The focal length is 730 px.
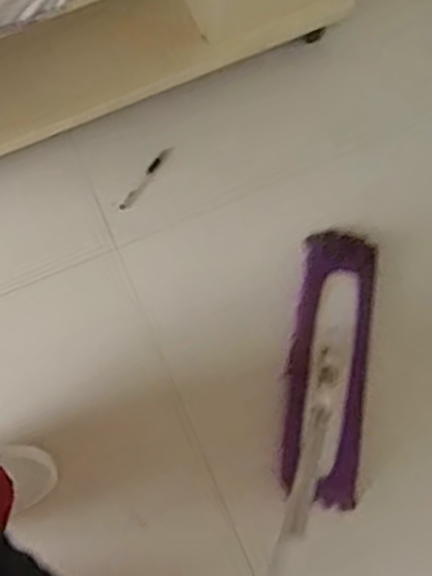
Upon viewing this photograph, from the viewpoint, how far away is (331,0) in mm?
1178

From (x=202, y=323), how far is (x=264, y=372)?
0.130 m

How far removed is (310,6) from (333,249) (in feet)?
1.353

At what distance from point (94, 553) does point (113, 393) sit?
0.792ft

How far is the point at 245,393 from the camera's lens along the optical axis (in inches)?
49.05

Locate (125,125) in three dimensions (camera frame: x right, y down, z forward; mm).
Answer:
(-159, -287, 1247)

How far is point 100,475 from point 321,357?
1.334ft

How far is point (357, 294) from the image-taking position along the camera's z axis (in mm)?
1245

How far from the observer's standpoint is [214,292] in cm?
127.6

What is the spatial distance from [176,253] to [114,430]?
0.311 meters

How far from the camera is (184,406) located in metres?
1.250

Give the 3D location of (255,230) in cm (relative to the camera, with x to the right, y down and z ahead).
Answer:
(6.9, -10.5, 130.0)

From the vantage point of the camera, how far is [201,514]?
3.939 feet

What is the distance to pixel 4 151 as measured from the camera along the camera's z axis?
3.861ft

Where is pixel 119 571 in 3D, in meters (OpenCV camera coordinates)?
(-0.151, 0.424, 1.181)

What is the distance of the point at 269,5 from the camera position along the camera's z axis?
1.143 meters

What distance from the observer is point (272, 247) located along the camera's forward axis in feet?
4.258

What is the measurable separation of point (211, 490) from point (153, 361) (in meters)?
0.221
